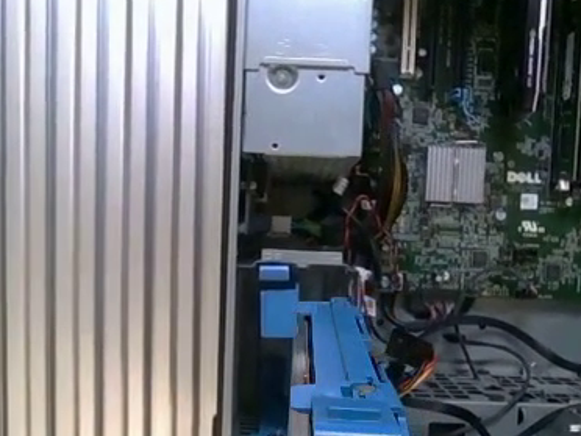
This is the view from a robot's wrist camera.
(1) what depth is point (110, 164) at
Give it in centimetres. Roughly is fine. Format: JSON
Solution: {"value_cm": 52}
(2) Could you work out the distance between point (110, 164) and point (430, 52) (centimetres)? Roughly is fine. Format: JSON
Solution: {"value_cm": 27}
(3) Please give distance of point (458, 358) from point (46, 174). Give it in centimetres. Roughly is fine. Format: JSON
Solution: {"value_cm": 37}
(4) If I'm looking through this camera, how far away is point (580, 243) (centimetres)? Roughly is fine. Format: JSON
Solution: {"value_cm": 49}
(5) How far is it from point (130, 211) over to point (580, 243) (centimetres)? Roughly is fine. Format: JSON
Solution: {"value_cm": 36}
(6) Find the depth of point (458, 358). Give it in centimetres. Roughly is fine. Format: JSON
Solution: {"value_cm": 49}
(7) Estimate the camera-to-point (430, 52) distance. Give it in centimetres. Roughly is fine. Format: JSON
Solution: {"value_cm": 49}
